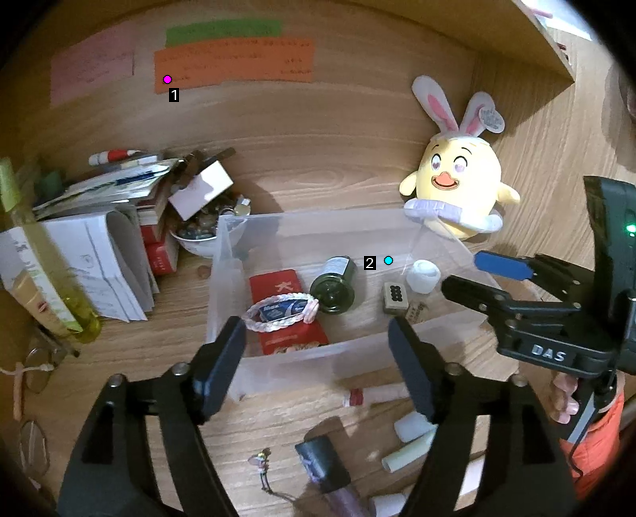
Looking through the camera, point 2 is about 0.322 m away.
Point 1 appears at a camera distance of 0.196 m.
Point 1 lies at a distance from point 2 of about 0.378 m.
